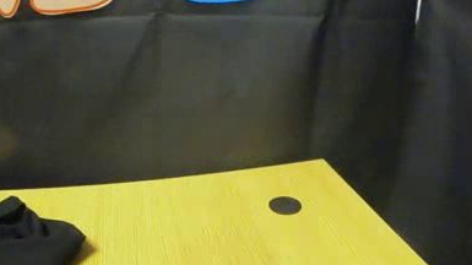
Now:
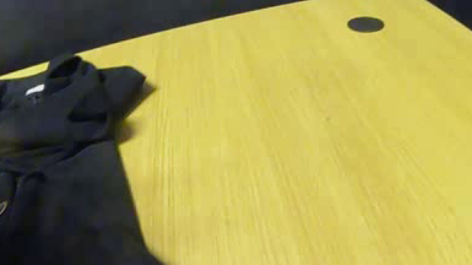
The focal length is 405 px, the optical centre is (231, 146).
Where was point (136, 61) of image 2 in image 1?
[76, 217]
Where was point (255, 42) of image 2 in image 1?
[183, 213]
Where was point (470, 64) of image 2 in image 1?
[372, 249]
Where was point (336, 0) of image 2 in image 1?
[262, 174]
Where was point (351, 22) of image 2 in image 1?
[272, 202]
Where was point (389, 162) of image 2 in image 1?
out of view
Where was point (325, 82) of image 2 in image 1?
out of view
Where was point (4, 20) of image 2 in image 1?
out of view
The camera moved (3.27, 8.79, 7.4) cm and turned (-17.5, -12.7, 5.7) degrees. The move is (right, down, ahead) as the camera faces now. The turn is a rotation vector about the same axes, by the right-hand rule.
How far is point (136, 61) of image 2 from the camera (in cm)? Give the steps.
Same point in image 1: (76, 217)
Lens distortion: too large to triangulate
Estimated depth ≈ 55.5 cm
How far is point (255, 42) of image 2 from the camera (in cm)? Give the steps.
Same point in image 1: (183, 213)
Lens distortion: too large to triangulate
Estimated depth ≈ 53.0 cm
